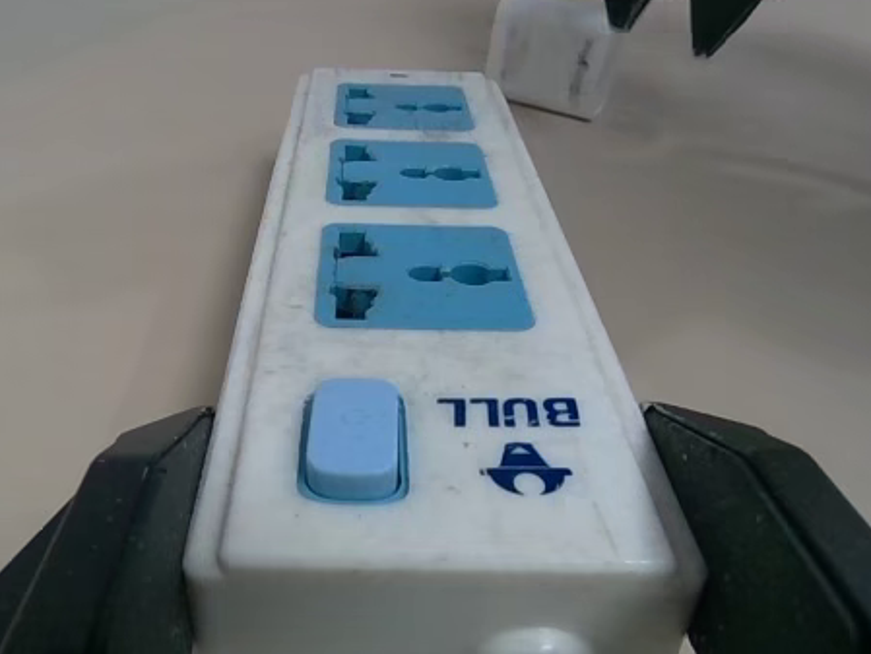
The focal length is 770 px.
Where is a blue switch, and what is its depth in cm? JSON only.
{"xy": [355, 424], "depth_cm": 9.0}
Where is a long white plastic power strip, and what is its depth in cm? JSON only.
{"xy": [437, 515], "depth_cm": 8.4}
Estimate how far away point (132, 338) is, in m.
0.161
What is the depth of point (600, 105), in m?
0.272
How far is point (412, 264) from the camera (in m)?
0.127
